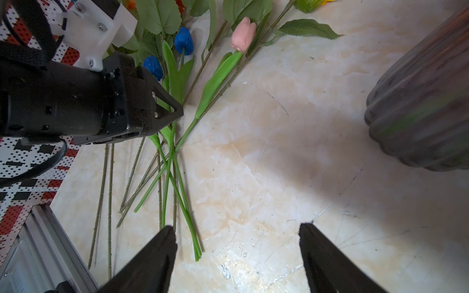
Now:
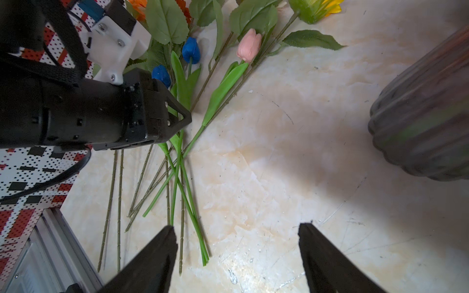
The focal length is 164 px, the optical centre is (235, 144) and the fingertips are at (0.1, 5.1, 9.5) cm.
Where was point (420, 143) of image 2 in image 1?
[417, 132]
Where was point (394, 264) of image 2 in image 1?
[389, 257]
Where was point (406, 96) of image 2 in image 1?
[403, 83]
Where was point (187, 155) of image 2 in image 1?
[179, 149]
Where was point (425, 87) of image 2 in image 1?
[423, 74]
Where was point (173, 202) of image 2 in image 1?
[165, 197]
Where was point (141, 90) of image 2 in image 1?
[122, 77]
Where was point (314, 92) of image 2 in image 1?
[310, 82]
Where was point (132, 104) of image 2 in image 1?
[113, 92]
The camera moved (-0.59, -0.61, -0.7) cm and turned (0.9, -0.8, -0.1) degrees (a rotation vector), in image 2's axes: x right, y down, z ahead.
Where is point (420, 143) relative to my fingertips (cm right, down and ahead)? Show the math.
Match in image 1: (417, 132)
Lens distortion: small
Corrected for the turn = (417, 132) rotated by (-0.9, 0.8, 0.1) degrees = (422, 135)
Disparity in y = 135 − 143 = -8 px, too small to triangulate
Depth ≈ 12.9 cm
Right of the camera = (x − centre x) × depth / focal length = (420 − 235) × 12.9 / 164 = 14.6 cm
Down from the camera = (y − centre y) × depth / focal length = (143 − 144) × 12.9 / 164 = -0.1 cm
Offset = (right, down, depth) − fingertips = (14.6, -0.1, 12.9) − (0.1, 5.1, 9.5) = (14.5, -5.2, 3.4) cm
Would the fingertips close on that exact spot? no
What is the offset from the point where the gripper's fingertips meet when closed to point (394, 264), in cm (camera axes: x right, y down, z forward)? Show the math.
Match in image 1: (389, 257)
Lens distortion: small
Corrected for the turn = (389, 257) rotated by (-0.9, 0.8, 0.1) degrees = (395, 263)
Disparity in x = 395 − 394 = 1 px, too small to triangulate
Depth ≈ 16.2 cm
Right of the camera ≈ 15.6 cm
Down from the camera ≈ 11.1 cm
Offset = (right, down, depth) − fingertips = (15.6, 11.1, 16.2) − (0.1, 5.1, 9.5) = (15.5, 6.0, 6.7) cm
Would the fingertips close on that exact spot? no
